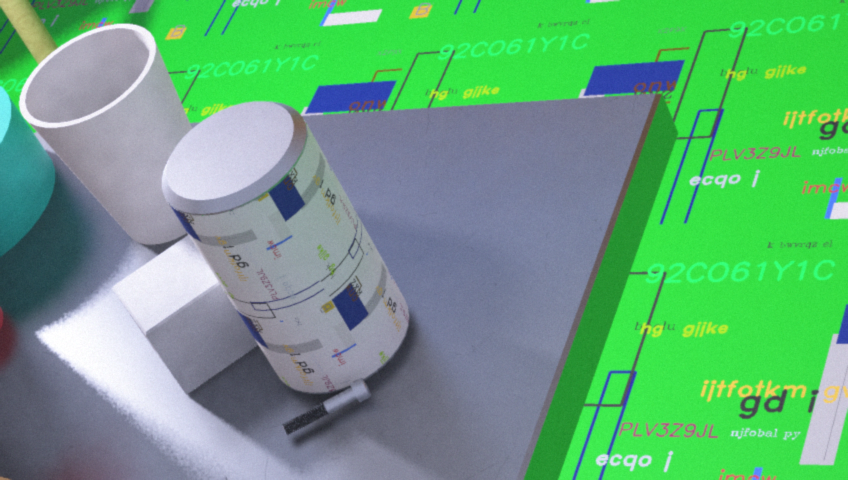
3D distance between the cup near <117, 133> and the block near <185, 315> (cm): 10.6
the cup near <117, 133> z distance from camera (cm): 101.1
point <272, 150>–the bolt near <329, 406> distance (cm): 12.3
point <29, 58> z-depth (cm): 260.4
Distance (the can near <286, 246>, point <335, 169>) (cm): 17.9
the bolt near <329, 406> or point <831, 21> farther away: point <831, 21>
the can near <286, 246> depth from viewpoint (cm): 88.2
